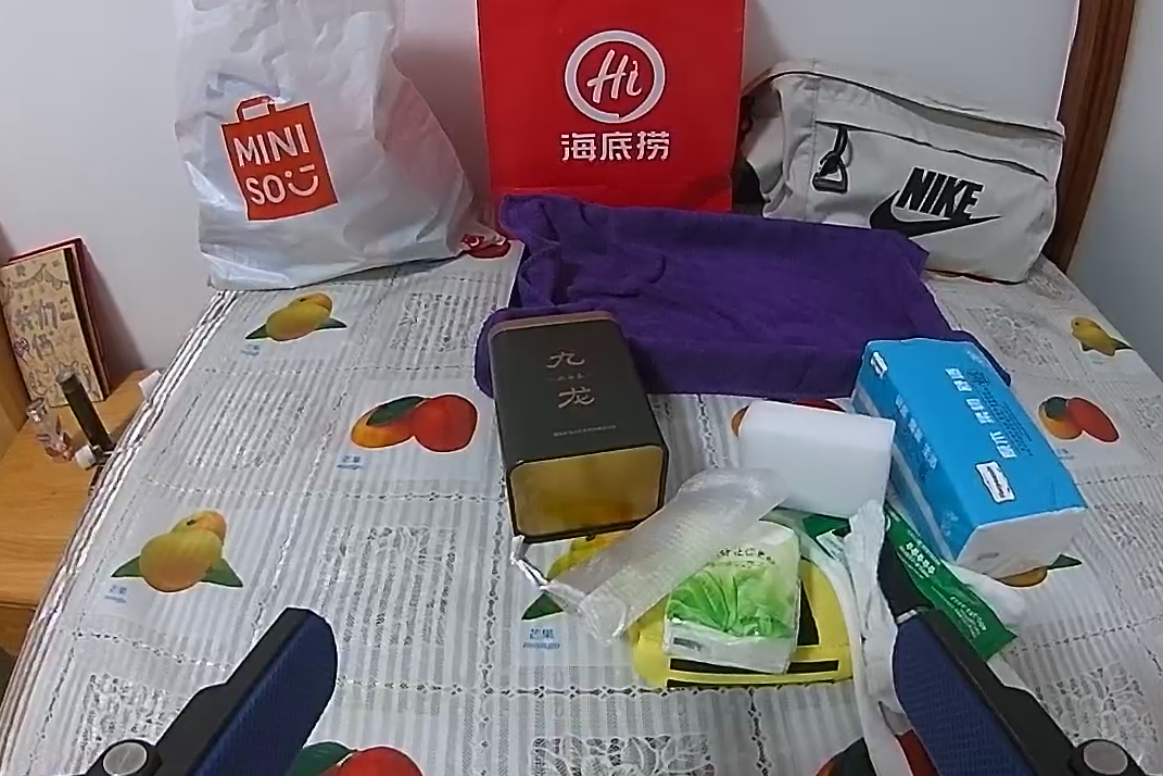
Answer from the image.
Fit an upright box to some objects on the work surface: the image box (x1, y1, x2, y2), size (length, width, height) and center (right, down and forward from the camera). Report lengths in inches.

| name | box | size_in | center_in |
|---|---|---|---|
| white plastic bag | [544, 467, 784, 640] | [4.6, 1.8, 2.2] | [1.8, 3.1, 12.1] |
| white sponge | [738, 401, 895, 518] | [3.2, 1.2, 2.8] | [4.7, 1.7, 13.3] |

